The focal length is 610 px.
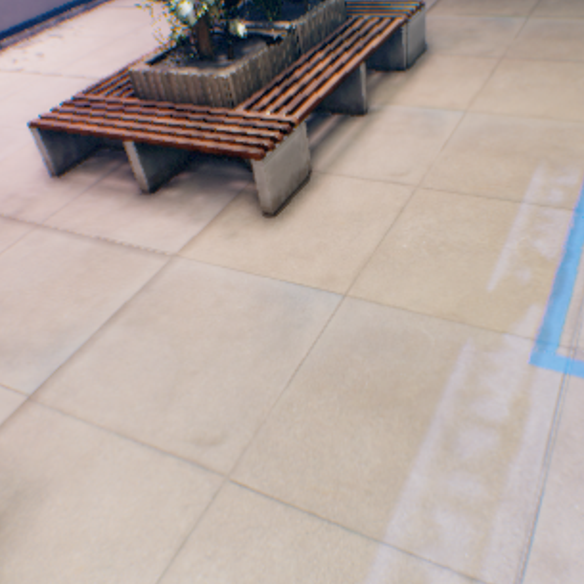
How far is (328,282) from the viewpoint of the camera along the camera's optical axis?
4406mm

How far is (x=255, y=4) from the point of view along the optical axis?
653cm

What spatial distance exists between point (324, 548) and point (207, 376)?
1347 millimetres

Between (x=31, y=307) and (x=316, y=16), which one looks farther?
(x=316, y=16)

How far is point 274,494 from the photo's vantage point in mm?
3207

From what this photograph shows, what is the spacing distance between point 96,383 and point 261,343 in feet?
3.49

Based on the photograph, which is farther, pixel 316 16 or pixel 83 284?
pixel 316 16

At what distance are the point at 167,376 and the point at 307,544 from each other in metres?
1.46

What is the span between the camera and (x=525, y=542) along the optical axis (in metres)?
2.81

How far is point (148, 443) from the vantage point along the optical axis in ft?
11.8

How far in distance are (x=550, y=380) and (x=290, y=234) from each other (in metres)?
2.31

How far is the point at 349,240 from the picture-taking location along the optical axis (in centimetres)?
475

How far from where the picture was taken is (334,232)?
4.86 m

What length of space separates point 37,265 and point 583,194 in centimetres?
446

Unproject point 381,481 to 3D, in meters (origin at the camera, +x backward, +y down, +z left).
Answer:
(-3.16, 0.96, -0.46)

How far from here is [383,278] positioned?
14.2ft

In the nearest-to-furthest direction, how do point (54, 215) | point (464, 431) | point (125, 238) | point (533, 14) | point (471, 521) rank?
1. point (471, 521)
2. point (464, 431)
3. point (125, 238)
4. point (54, 215)
5. point (533, 14)

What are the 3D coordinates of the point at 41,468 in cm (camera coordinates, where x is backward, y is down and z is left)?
(-358, 97, 139)

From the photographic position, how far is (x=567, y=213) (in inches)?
181

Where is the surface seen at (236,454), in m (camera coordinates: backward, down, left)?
(-3.43, 0.88, 0.29)

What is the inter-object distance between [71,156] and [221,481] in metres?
4.28

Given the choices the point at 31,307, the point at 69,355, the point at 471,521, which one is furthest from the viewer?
the point at 31,307

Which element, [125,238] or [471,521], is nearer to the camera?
[471,521]
